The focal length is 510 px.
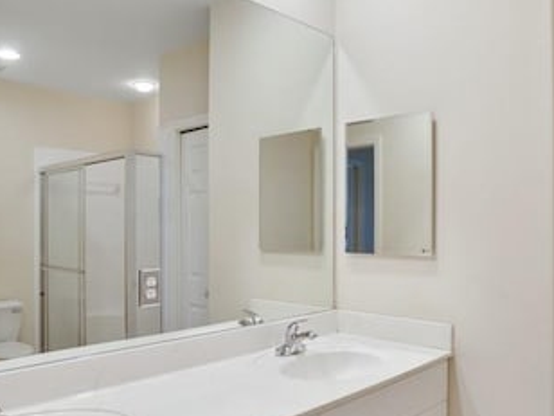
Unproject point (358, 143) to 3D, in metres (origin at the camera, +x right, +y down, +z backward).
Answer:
(0.36, -0.27, -2.16)

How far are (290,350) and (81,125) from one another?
1014 mm

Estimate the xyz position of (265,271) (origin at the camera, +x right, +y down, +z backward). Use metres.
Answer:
(-0.04, 0.26, -2.04)

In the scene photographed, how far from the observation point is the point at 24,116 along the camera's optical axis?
4.65 ft

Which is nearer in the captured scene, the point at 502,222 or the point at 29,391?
the point at 29,391

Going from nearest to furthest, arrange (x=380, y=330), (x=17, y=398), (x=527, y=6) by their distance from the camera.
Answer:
(x=17, y=398)
(x=527, y=6)
(x=380, y=330)

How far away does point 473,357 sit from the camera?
176cm

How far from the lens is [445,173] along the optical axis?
6.17 ft

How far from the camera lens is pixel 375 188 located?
2095mm

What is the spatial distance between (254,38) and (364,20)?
504 mm

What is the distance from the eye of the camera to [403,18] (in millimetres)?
2038

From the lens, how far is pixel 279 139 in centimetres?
213

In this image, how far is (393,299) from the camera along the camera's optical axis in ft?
6.63

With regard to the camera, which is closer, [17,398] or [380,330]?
[17,398]

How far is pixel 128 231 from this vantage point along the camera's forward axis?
1661mm

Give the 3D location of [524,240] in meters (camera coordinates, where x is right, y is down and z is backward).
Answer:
(0.84, 0.11, -1.66)

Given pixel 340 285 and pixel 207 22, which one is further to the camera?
pixel 340 285

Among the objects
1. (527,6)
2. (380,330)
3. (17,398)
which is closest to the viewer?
(17,398)

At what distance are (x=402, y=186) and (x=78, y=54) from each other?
122 centimetres

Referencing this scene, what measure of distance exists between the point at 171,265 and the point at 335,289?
807 millimetres

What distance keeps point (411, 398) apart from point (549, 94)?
1097 millimetres

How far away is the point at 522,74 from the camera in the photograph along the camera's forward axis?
170cm

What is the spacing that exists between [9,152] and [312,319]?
1256 mm
